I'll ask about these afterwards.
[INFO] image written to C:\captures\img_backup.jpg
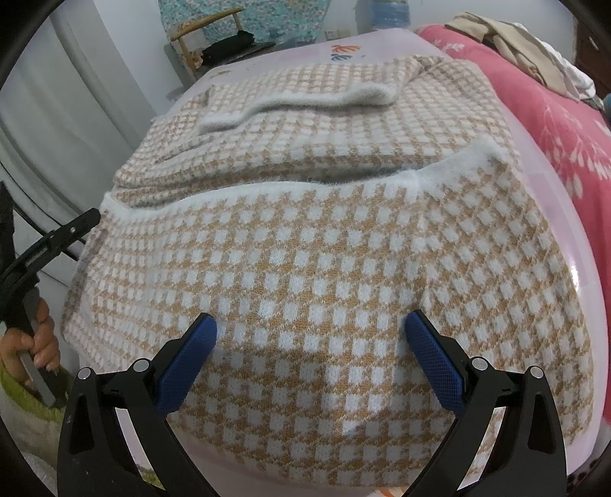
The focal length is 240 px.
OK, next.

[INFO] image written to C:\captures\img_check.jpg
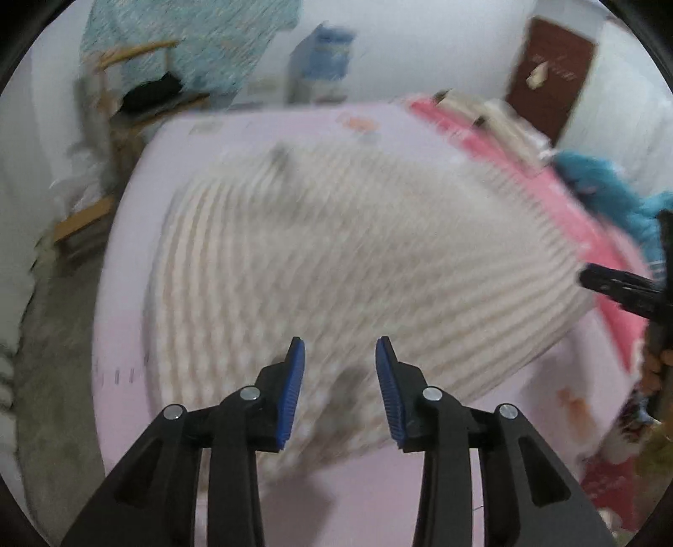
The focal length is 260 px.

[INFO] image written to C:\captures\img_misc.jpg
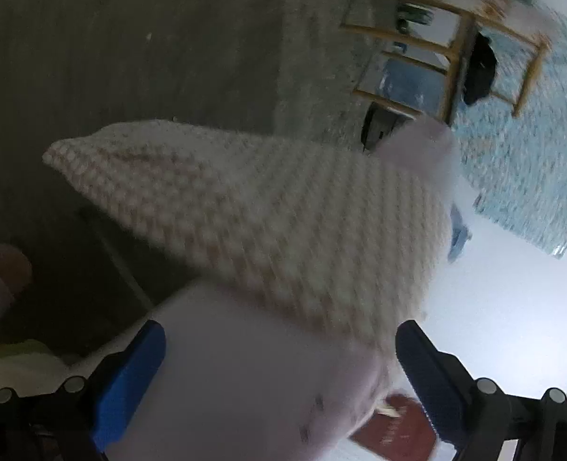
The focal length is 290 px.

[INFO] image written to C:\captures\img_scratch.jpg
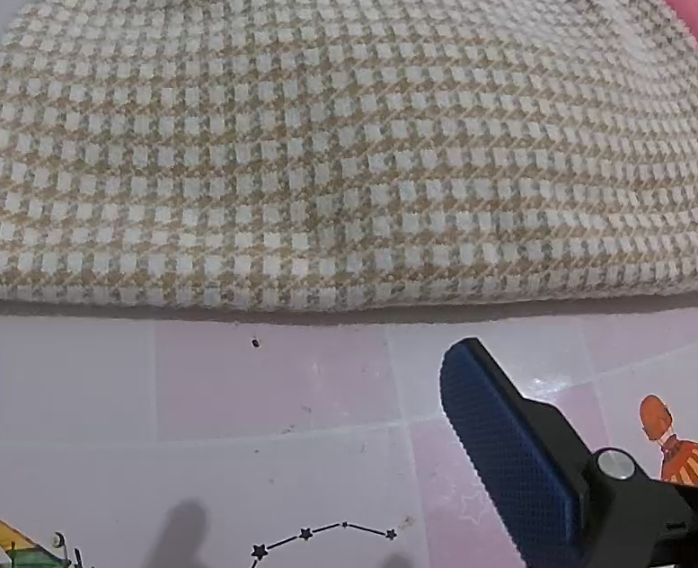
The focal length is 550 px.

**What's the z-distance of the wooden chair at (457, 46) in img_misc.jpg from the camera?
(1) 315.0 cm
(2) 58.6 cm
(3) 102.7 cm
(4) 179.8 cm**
2

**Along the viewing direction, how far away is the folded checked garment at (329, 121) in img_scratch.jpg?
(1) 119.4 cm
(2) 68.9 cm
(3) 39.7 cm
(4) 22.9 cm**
4

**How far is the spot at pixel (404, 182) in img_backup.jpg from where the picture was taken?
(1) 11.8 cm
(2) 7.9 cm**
1

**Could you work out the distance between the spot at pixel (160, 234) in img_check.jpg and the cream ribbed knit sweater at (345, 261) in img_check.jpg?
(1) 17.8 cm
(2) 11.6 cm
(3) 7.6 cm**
1

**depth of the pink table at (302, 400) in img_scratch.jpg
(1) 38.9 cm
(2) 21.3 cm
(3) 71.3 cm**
2

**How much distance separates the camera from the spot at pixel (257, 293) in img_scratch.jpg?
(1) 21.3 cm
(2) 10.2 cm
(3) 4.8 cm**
1

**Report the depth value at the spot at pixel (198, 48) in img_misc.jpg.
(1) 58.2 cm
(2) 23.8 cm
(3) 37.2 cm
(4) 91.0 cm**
3

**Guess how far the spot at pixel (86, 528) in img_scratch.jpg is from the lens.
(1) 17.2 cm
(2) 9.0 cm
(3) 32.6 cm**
1

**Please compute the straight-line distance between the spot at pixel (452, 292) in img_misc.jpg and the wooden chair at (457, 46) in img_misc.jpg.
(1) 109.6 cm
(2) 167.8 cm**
2

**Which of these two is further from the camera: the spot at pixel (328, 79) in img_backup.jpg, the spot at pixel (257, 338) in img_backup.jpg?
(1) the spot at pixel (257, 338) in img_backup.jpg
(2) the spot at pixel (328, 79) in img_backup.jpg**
2

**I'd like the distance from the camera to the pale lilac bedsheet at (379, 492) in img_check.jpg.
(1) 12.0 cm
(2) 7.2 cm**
1

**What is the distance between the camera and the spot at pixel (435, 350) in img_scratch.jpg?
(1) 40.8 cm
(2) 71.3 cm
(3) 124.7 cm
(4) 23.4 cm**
4

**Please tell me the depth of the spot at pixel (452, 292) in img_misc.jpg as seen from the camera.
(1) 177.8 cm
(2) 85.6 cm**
1

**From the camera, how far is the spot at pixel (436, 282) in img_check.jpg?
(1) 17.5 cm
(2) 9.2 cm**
1

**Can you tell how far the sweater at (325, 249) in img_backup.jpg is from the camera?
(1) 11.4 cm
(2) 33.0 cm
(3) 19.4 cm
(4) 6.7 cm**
1

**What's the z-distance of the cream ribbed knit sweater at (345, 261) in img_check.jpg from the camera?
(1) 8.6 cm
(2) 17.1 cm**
2

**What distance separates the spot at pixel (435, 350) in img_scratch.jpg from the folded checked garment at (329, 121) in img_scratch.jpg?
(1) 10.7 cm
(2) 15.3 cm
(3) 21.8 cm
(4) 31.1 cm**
1

